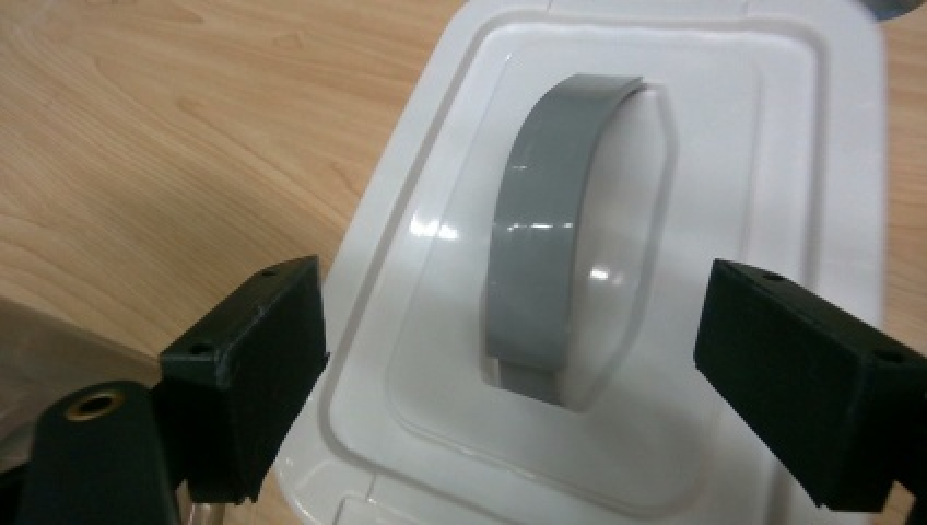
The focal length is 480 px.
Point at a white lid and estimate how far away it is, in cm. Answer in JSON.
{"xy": [737, 176], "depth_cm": 16.9}
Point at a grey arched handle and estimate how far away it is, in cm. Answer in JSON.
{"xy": [538, 206], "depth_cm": 12.8}
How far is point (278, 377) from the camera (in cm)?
7.7
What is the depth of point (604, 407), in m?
0.148
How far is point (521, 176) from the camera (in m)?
0.133
